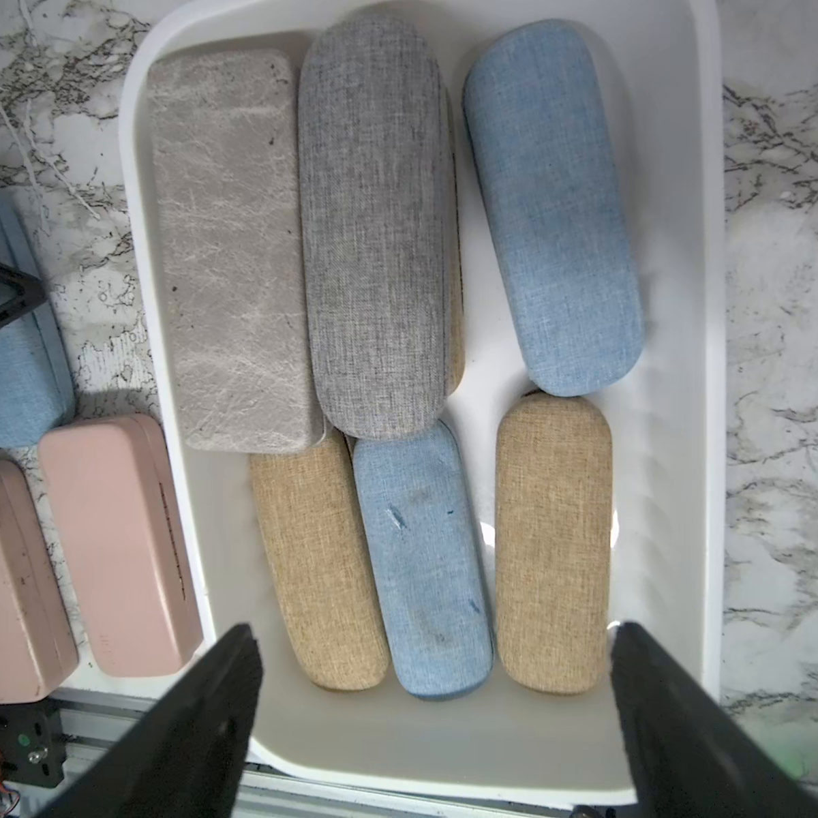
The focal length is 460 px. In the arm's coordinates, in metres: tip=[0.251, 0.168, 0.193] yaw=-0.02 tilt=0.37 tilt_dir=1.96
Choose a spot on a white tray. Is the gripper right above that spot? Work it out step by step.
White tray: pixel (508, 742)
Spot straight below the gripper: (488, 452)
Offset right in the image ≈ 0.017 m
Offset up in the image ≈ -0.139 m
Image right, in the arm's axes = (cos(yaw), sin(yaw)) = (cos(-0.02), sin(-0.02)) = (1.000, -0.020)
Image up, in the arm's axes = (-sin(yaw), cos(yaw)) = (0.020, 1.000)
Move = offset right × image right + offset up × image up = 0.017 × (1.000, -0.020) + (-0.139) × (0.020, 1.000) = (0.014, -0.139) m
Goal = tip + move = (0.251, 0.168) + (0.014, -0.139) = (0.265, 0.029) m
Distance to move = √(0.014² + (-0.139)²) = 0.140 m
Lined up (within 0.02 m)? 0.140 ≥ 0.02, so no
